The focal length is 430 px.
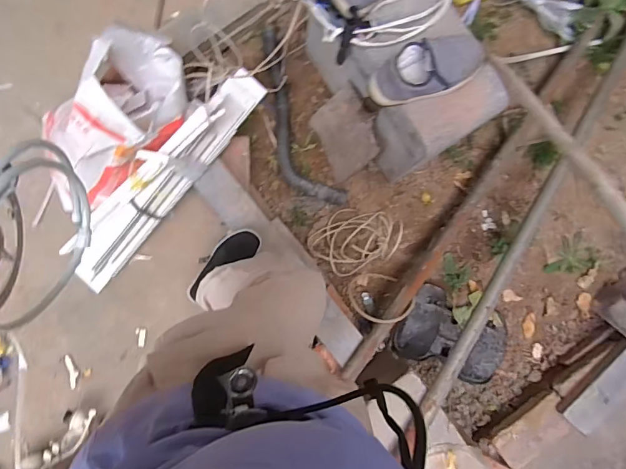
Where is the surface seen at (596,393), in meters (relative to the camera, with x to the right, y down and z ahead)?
(0.774, 0.434, 1.180)

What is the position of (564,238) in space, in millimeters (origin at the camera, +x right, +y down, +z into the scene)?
(742, 12, 1273)

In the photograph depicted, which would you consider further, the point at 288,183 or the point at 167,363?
the point at 288,183

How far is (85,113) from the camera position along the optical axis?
82.0 centimetres

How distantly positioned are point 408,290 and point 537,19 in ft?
2.72

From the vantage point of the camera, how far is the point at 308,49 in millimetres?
1197

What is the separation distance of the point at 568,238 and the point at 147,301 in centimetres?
122.8

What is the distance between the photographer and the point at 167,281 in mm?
1184

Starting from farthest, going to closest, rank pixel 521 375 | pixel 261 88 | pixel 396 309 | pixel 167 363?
pixel 521 375 → pixel 396 309 → pixel 261 88 → pixel 167 363

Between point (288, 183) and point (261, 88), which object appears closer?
point (261, 88)

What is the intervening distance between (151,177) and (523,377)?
1182 millimetres

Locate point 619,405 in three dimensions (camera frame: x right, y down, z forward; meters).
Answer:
(0.868, 0.485, 1.224)

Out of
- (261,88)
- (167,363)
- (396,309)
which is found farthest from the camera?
(396,309)

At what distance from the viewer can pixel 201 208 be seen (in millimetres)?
1160

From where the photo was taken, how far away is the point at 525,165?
1.24 m

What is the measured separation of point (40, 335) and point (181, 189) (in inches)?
21.10

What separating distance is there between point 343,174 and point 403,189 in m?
0.18

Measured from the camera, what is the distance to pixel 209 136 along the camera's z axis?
1031 mm

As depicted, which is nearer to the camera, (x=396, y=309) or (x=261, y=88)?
(x=261, y=88)

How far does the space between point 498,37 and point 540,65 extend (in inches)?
5.70

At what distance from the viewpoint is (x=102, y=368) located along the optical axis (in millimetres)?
1150

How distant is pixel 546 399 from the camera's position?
1201mm

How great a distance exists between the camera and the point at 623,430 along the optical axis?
1.28m
